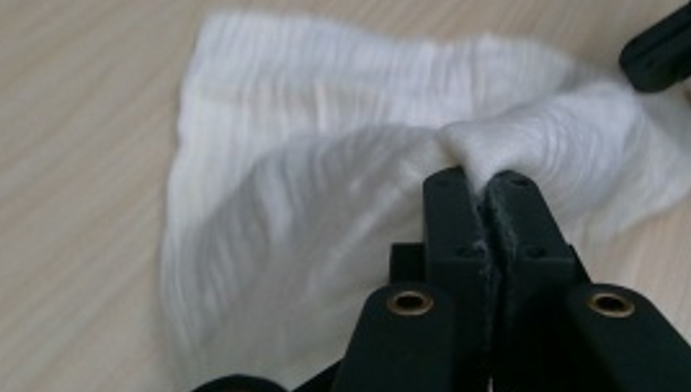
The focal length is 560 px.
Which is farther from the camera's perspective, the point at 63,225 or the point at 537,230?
the point at 63,225

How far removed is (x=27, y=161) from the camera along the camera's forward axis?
10.14 inches

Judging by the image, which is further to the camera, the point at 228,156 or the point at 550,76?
the point at 550,76

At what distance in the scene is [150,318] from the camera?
224 mm

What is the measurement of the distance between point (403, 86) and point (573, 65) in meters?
0.11

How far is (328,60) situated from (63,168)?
0.14 metres

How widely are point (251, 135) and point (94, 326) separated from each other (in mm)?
104

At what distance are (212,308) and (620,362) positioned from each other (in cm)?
18.1

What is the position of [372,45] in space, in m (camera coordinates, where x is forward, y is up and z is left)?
(0.310, 0.084, -0.016)

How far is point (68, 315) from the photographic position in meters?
0.22

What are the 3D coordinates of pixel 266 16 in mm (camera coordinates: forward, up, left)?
(315, 100, 42)

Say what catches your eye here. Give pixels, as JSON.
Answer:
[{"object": "fabric", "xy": [395, 179]}]

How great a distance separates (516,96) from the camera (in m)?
0.29

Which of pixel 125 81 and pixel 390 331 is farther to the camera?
pixel 125 81

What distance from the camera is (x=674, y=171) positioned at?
0.27 m

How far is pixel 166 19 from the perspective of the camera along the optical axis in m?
0.31

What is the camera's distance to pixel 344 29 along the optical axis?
1.032ft

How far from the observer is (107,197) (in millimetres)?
250
